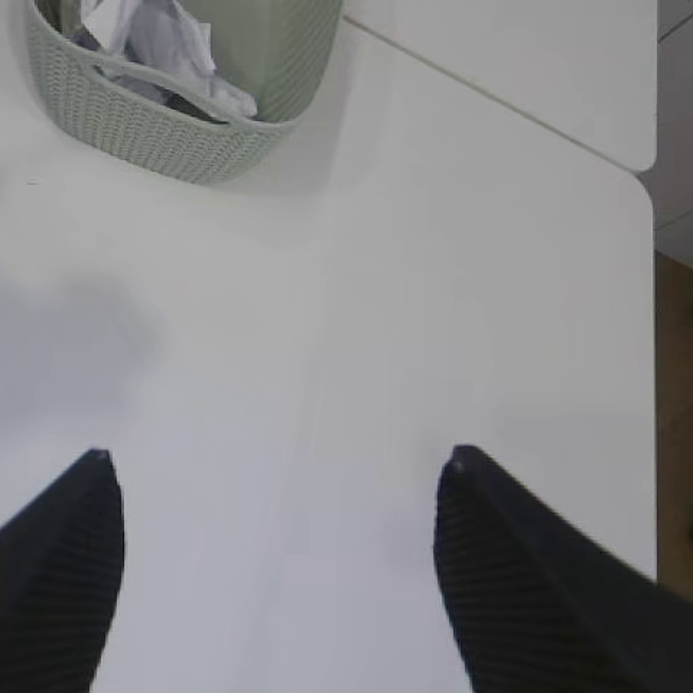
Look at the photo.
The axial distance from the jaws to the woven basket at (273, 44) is 41.1 cm.
